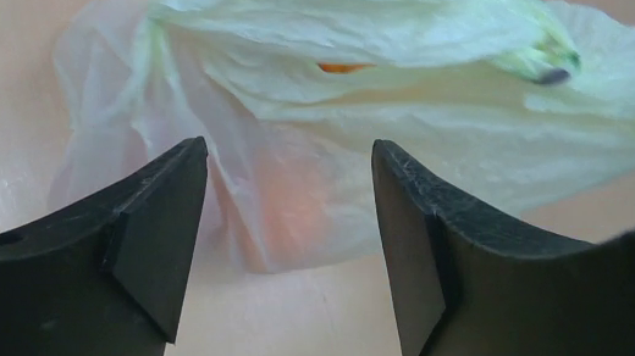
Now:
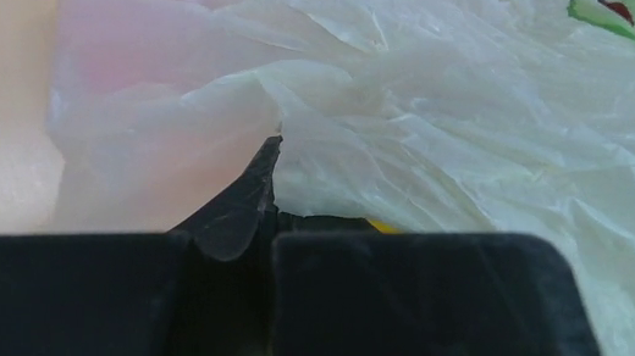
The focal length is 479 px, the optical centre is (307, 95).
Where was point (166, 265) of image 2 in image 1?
on the gripper
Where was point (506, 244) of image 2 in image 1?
on the gripper
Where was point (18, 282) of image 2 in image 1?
on the gripper
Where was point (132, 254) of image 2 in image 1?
on the gripper
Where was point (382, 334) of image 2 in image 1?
on the gripper
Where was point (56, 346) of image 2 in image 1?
on the gripper
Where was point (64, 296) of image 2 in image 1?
on the gripper
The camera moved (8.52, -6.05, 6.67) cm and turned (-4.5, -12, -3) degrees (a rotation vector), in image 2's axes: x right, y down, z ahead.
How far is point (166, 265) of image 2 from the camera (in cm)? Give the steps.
Match in image 1: it moves with the camera, so can't triangulate
Depth by eye ≈ 3.5 cm
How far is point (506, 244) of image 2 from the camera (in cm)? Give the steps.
Match in image 1: it moves with the camera, so can't triangulate
Depth by eye ≈ 3.4 cm
